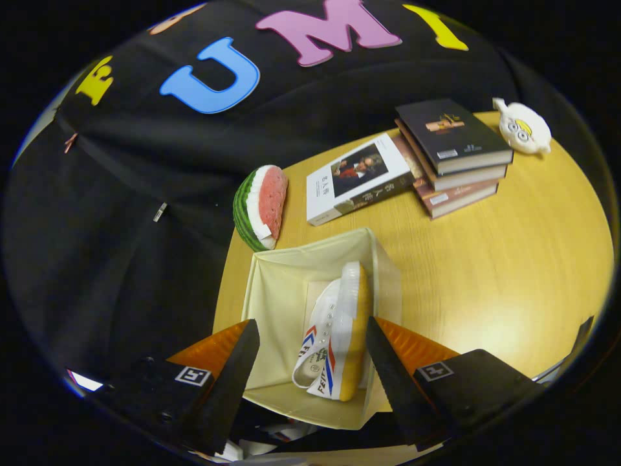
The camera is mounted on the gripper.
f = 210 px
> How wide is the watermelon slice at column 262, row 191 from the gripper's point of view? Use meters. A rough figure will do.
0.14 m
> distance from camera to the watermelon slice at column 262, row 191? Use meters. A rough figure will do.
0.55 m
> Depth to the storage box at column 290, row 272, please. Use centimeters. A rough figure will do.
41 cm
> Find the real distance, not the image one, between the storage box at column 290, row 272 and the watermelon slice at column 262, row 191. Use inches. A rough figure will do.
11 in
